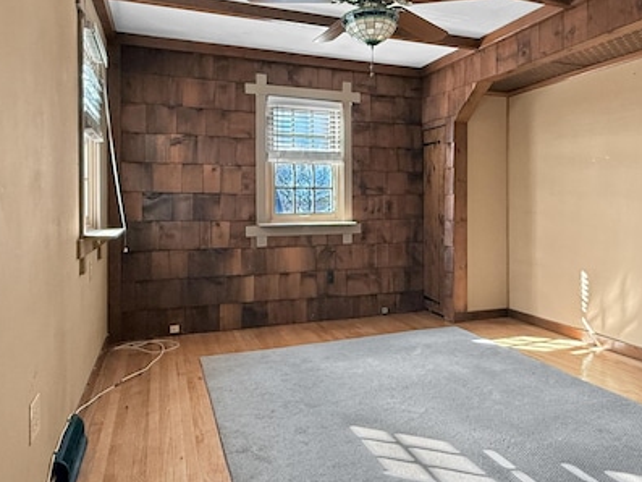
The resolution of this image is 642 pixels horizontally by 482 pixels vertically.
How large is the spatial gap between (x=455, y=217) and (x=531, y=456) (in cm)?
294

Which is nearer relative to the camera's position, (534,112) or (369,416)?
(369,416)

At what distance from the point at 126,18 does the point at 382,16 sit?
7.76ft

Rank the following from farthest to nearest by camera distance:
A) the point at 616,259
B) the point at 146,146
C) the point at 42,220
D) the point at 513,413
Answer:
1. the point at 146,146
2. the point at 616,259
3. the point at 513,413
4. the point at 42,220

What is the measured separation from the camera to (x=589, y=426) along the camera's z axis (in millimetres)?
2626

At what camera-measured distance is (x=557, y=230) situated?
15.1ft

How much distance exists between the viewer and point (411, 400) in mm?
3113

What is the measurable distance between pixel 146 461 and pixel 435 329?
9.60 feet

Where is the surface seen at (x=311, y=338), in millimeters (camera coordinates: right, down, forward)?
(-61, 847, 4669)

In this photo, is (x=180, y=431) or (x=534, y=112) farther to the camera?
(x=534, y=112)

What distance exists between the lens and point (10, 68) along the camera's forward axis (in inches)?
69.9

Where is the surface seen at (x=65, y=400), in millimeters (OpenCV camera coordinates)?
(-1208, 764, 2757)

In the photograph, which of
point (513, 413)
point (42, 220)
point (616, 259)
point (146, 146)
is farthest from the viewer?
point (146, 146)

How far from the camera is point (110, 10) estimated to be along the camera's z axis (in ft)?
13.3

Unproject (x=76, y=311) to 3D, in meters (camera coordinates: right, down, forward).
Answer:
(-1.29, 0.37, 3.06)

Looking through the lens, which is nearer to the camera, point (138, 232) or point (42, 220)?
point (42, 220)

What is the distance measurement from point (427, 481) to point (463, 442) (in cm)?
40

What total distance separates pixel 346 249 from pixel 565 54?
8.94ft

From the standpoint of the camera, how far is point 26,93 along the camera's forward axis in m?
1.96

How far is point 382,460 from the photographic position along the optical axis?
2.43 meters

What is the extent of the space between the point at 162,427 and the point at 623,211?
3.53 meters

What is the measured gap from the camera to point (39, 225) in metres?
2.14

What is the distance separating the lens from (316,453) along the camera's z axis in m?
2.52
